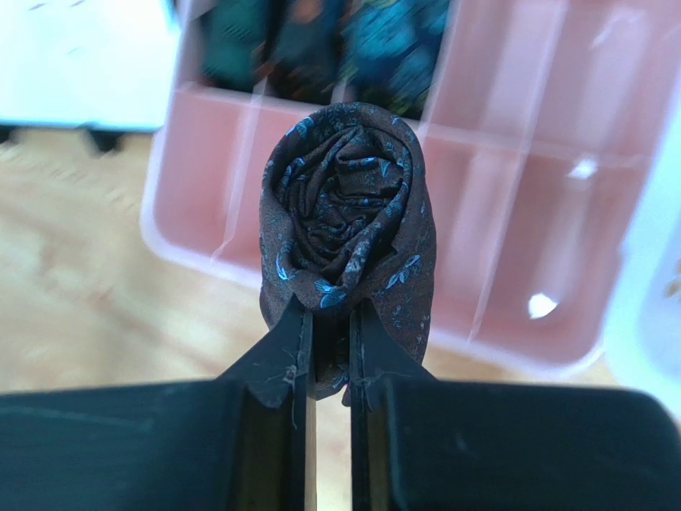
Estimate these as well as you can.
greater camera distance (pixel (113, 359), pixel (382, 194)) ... pixel (113, 359)
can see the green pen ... false
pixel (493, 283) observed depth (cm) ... 32.6
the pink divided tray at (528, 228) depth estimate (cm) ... 31.9
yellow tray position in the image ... not visible
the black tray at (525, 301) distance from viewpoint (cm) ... no black tray visible
